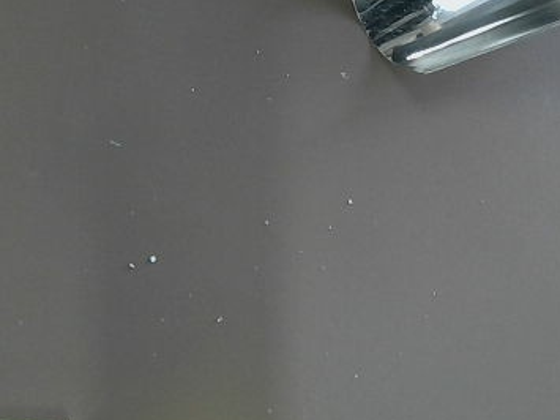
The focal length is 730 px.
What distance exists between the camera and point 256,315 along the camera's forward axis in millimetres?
376

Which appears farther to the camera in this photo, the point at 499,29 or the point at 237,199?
the point at 237,199

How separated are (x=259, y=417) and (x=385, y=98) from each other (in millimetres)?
172

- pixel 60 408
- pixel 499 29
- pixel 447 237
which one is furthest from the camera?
pixel 60 408

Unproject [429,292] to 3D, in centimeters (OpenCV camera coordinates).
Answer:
(7.5, 4.1, 36.3)

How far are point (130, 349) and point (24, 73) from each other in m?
0.15

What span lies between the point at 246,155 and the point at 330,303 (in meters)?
0.09

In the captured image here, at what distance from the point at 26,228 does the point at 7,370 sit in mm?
73

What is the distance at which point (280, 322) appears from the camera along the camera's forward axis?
37.4 cm

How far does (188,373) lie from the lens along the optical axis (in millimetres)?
383

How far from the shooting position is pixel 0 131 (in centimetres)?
38.3

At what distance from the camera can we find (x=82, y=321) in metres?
0.39

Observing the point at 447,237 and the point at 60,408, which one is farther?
the point at 60,408

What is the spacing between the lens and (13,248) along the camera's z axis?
0.39 m

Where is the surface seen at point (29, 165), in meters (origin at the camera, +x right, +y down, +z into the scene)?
(-0.125, -0.023, 0.383)

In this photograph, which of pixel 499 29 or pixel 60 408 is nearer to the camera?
pixel 499 29

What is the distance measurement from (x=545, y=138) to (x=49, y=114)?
9.75 inches

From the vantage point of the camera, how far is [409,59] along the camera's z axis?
34.0 centimetres

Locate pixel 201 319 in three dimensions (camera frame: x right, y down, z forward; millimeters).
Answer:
(-39, 55, 380)

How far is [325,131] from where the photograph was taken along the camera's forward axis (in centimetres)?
36.2

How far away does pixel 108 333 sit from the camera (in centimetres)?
38.7

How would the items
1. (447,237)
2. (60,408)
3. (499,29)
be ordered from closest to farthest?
1. (499,29)
2. (447,237)
3. (60,408)

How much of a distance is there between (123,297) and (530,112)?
224 millimetres
